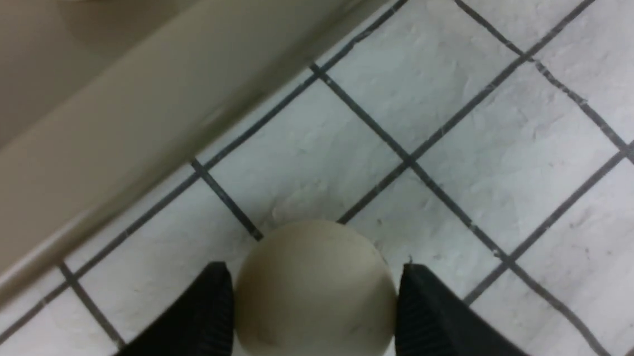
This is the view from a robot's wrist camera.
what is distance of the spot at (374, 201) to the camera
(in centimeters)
14.8
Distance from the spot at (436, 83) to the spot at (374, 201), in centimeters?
4.2
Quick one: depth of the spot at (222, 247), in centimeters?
14.4
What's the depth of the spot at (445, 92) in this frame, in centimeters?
15.5
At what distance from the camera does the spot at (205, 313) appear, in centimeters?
9.2
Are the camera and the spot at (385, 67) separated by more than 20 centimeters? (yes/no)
No.
